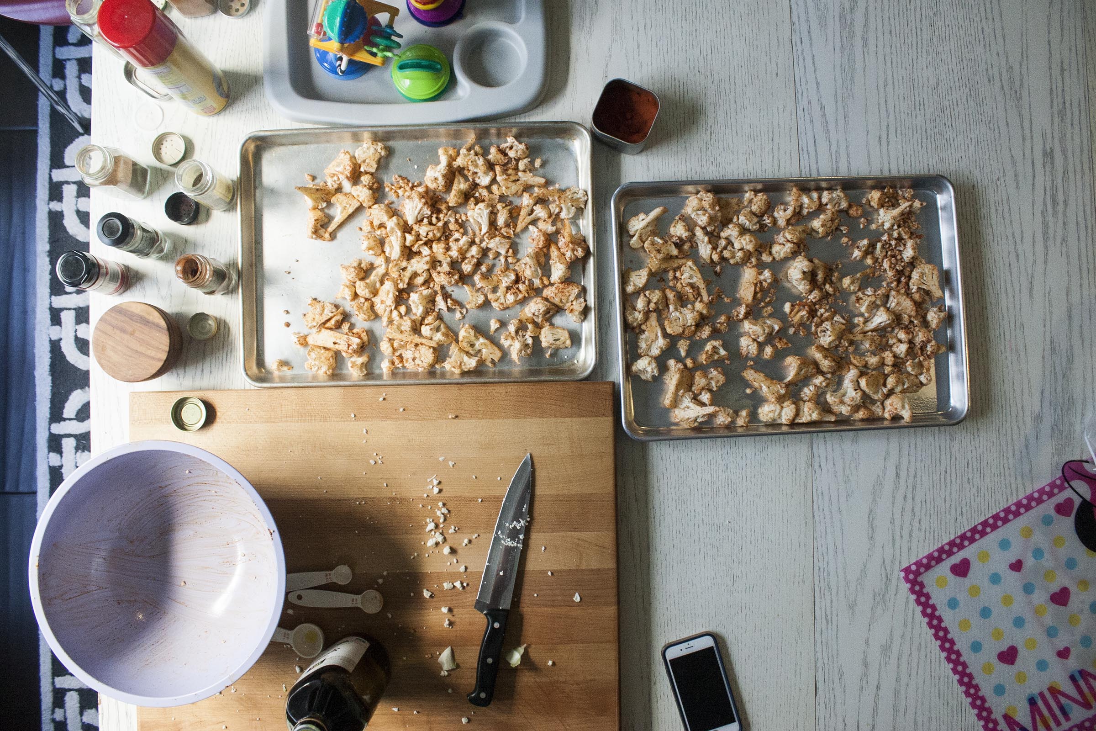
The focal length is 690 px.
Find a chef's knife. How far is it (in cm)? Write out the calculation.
Position in the image: (501, 576)
Opposite edges: (477, 704), (527, 454)
Size in the image = sqrt((527 - 477)^2 + (704 - 454)^2) = 255 px
True size ≈ 31.9 cm
Depth = focal length * true size / size in the image = 690 * 31.9 / 255 = 86.3 cm
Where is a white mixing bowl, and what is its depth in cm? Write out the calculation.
Position in the image: (157, 573)
Opposite edges: (130, 444), (183, 702)
Size in the image = sqrt((183 - 130)^2 + (702 - 444)^2) = 263 px
True size ≈ 29.9 cm
Depth = focal length * true size / size in the image = 690 * 29.9 / 263 = 78.4 cm
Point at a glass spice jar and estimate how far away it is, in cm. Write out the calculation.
Position in the image: (112, 170)
Opposite edges: (76, 155), (147, 185)
Size in the image = sqrt((147 - 76)^2 + (185 - 155)^2) = 77 px
True size ≈ 9.7 cm
Depth = focal length * true size / size in the image = 690 * 9.7 / 77 = 86.9 cm
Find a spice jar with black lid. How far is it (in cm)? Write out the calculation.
Position in the image: (92, 273)
Opposite edges: (57, 264), (129, 282)
Size in the image = sqrt((129 - 57)^2 + (282 - 264)^2) = 74 px
True size ≈ 9.0 cm
Depth = focal length * true size / size in the image = 690 * 9.0 / 74 = 83.9 cm
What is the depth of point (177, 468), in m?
0.786
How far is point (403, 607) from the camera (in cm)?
87.3
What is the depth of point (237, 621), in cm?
78.8
